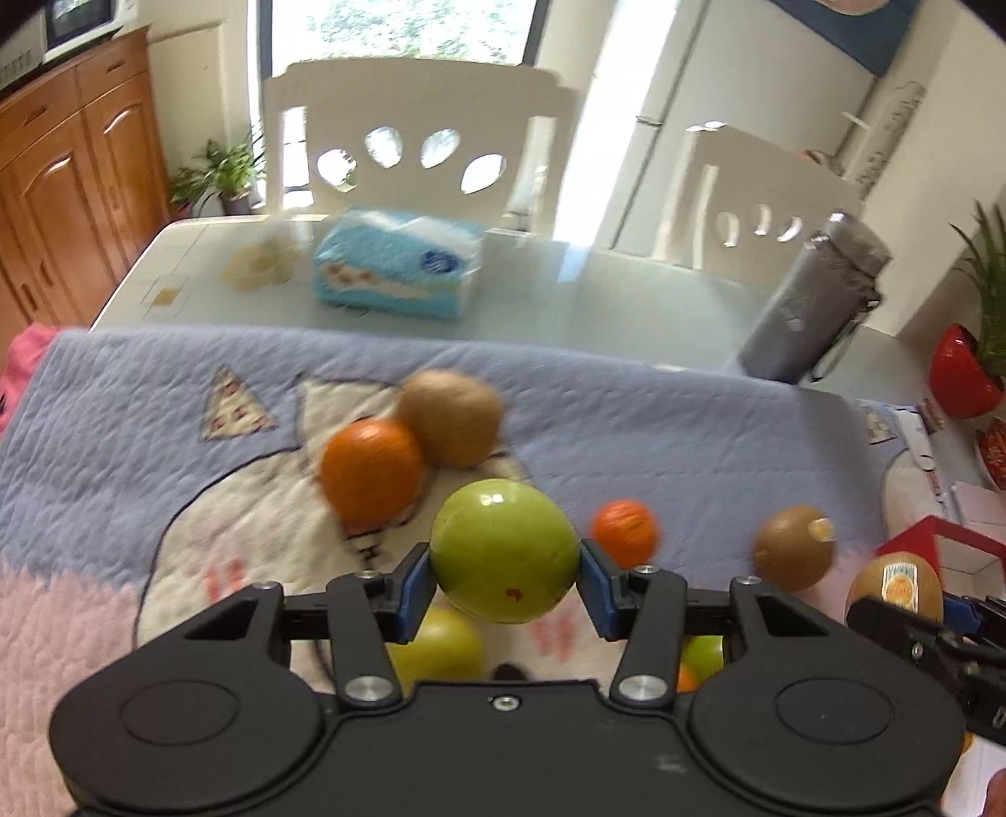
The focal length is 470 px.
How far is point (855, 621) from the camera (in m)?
0.137
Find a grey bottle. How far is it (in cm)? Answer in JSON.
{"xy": [812, 302], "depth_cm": 33.5}
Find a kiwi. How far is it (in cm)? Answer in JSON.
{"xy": [450, 418], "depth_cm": 25.8}
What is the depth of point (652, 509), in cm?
29.5
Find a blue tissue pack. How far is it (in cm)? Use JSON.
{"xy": [400, 261], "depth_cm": 34.9}
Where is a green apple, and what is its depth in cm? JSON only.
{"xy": [505, 560], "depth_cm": 12.4}
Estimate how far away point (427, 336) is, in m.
0.373
